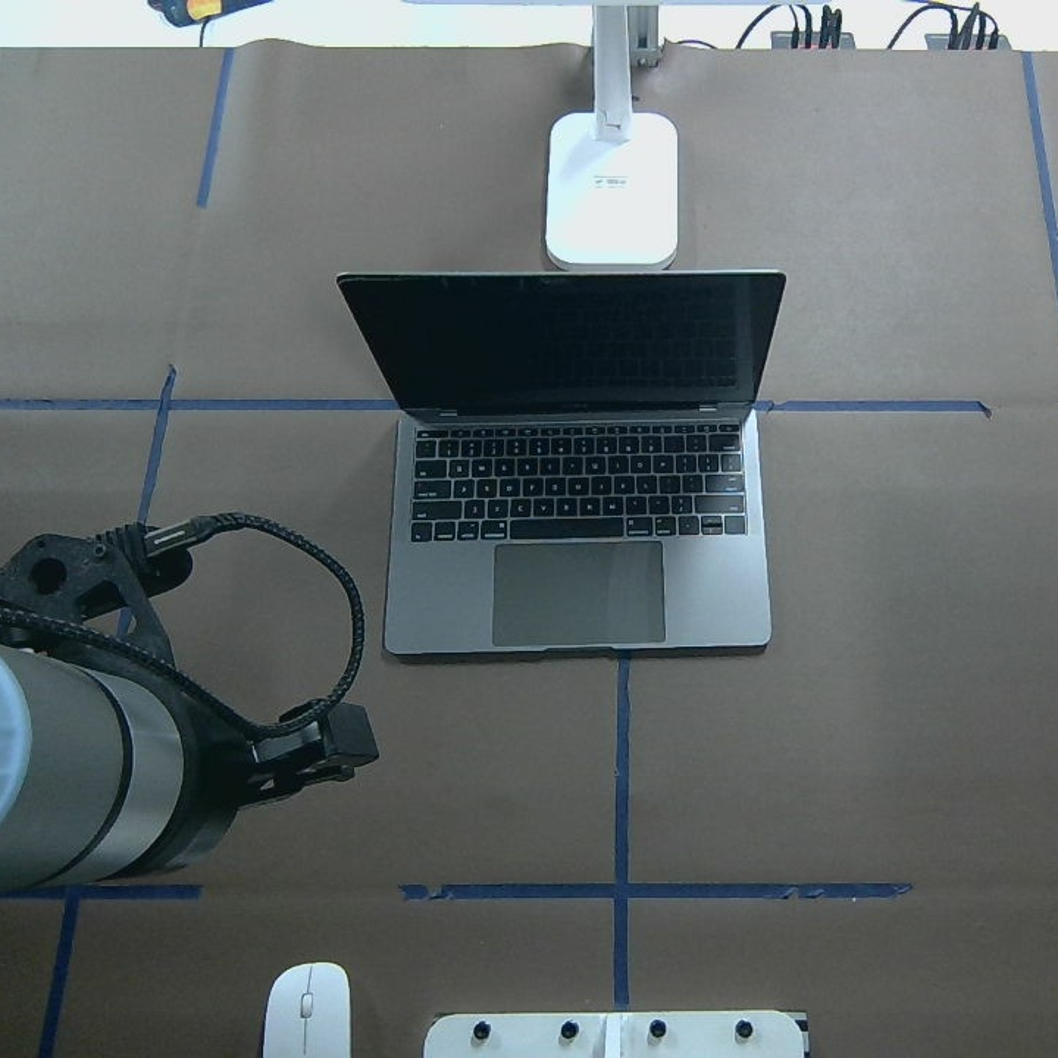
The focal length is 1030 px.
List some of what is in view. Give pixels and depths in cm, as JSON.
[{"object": "white computer mouse", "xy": [309, 1004], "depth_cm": 70.7}, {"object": "yellow black tool", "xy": [184, 13], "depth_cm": 119.0}, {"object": "white desk lamp", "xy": [612, 171], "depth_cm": 96.1}, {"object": "black cables and plugs", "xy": [970, 30], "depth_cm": 113.5}]
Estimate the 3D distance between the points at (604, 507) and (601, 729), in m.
0.182
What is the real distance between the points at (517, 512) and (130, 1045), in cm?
47.1
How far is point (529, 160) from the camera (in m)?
0.991
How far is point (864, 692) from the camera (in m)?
0.813
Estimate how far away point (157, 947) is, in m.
0.738
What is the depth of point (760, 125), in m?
1.009
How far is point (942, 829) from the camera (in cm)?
77.1
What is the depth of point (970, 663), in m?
0.820
